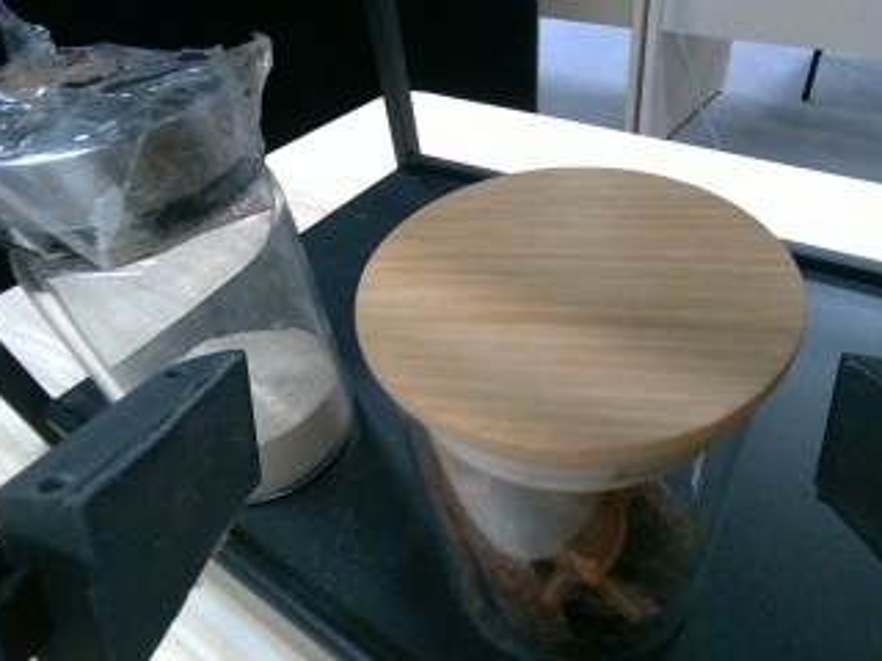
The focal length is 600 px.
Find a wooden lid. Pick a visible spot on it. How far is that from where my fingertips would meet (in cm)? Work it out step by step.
Where the fingertips would meet: at (526, 366), depth ≈ 11.2 cm
Wooden lid: at (582, 296), depth ≈ 8.9 cm
Forward = object depth - fingertip depth = 8.9 - 11.2 = -2.3 cm
Right of the fingertips ≈ 0.7 cm
Down from the fingertips ≈ -1.2 cm
Distance = √(forward² + right² + down²) = √((-2.3)² + 0.7² + (-1.2)²) = 2.7 cm
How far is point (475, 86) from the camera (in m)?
1.19
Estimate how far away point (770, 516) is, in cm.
15.4
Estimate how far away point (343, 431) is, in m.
0.18
